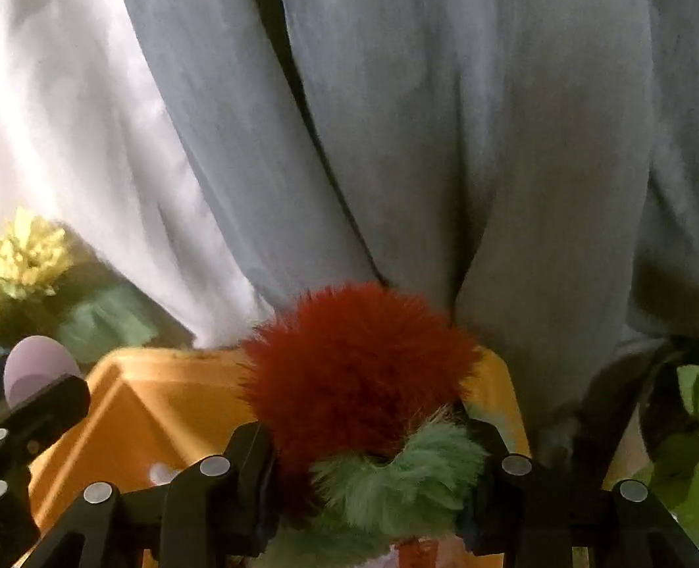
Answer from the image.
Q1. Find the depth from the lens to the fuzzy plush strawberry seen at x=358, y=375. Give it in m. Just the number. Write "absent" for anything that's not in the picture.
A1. 0.093

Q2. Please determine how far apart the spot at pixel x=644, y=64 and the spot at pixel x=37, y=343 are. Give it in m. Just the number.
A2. 0.288

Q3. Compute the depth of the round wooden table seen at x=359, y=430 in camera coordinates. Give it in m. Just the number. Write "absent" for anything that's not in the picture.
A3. absent

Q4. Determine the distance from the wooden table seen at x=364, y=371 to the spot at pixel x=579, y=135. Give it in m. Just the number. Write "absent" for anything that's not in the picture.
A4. absent

